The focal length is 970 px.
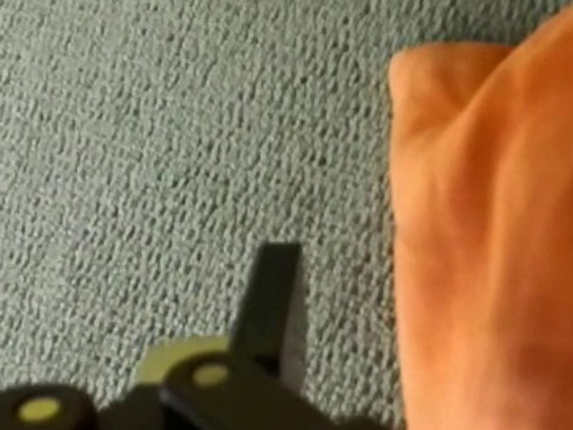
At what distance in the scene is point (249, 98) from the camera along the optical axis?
0.244 meters

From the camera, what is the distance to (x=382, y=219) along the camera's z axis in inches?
8.62

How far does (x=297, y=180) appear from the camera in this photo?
230mm

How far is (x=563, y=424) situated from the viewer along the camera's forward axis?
132 mm

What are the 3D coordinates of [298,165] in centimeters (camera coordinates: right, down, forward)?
(0.3, -1.2, 23.1)

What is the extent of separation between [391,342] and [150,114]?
0.093 m

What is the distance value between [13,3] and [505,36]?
0.507 ft

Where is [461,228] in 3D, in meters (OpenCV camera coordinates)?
(0.030, 0.002, 0.161)

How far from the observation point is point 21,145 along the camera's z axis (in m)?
0.272

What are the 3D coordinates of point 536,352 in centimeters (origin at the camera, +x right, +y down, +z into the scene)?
(3.6, 2.0, 13.8)

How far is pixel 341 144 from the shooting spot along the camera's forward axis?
0.228 meters

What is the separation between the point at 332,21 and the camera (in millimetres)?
242

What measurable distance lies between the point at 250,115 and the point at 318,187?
0.094ft

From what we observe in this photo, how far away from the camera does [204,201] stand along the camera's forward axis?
23.9cm

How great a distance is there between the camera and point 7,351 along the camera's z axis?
0.826ft

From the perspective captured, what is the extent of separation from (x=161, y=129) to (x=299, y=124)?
1.53 inches
